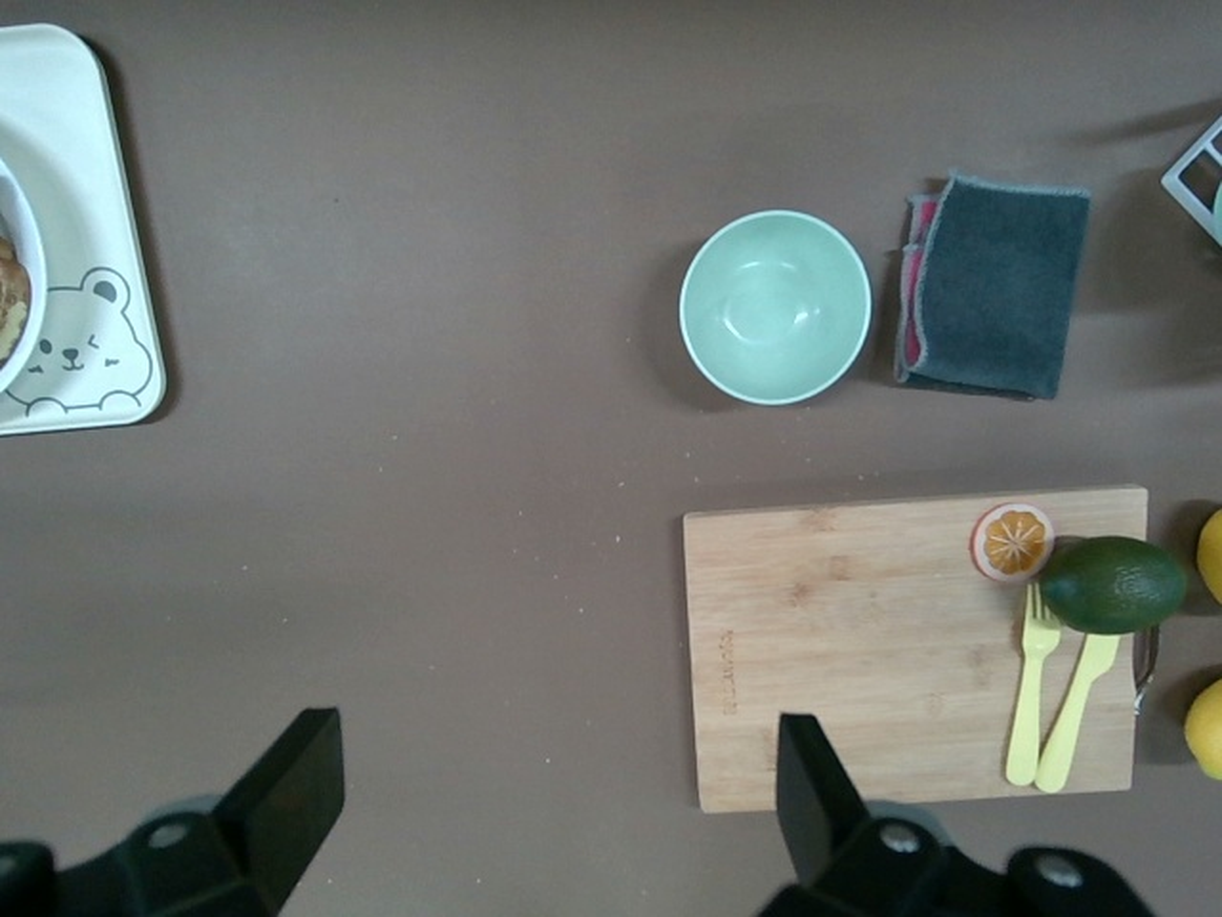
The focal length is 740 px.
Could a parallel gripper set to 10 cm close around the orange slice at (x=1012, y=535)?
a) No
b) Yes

b) Yes

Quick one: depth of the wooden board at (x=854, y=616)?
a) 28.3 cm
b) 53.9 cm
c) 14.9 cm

b) 53.9 cm

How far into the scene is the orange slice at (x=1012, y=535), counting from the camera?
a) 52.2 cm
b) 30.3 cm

a) 52.2 cm

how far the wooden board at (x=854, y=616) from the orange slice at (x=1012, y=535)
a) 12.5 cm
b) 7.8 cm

a) 12.5 cm

